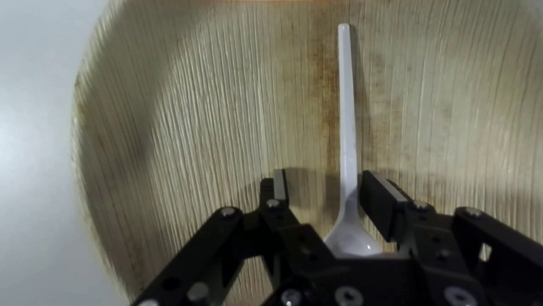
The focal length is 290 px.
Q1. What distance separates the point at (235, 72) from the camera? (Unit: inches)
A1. 6.4 in

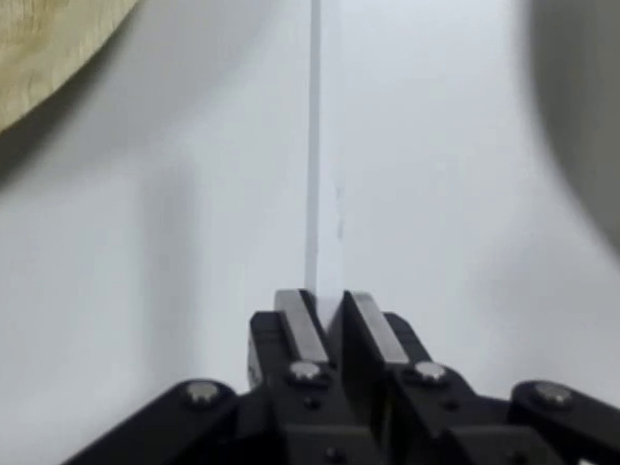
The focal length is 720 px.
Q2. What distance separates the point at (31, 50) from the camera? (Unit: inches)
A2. 7.7 in

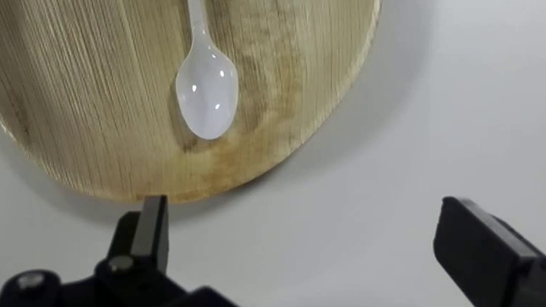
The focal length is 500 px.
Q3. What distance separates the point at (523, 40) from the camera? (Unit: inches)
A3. 11.7 in

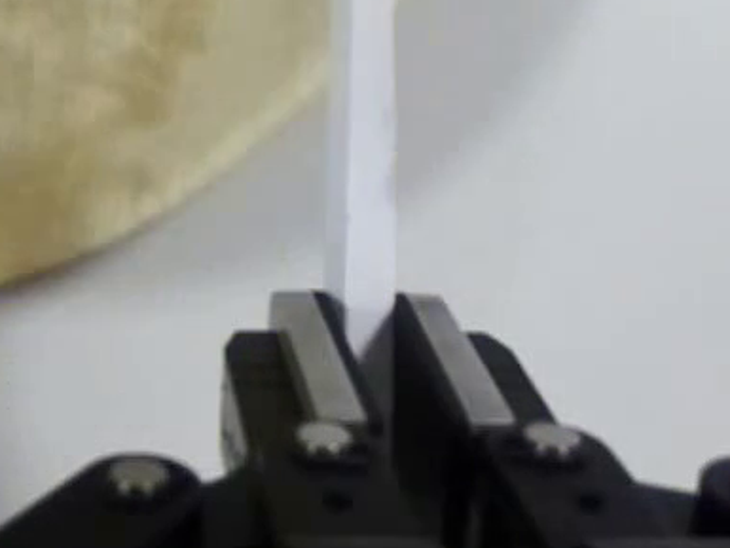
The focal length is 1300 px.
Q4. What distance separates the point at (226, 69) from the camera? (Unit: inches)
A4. 9.6 in

